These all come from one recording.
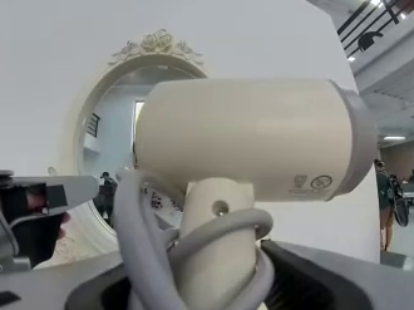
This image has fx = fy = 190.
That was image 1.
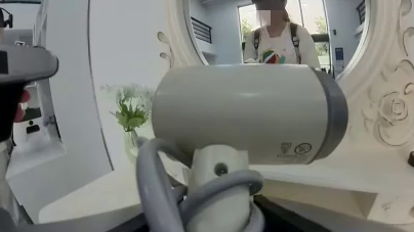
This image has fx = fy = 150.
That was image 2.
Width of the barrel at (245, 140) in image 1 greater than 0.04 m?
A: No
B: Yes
B
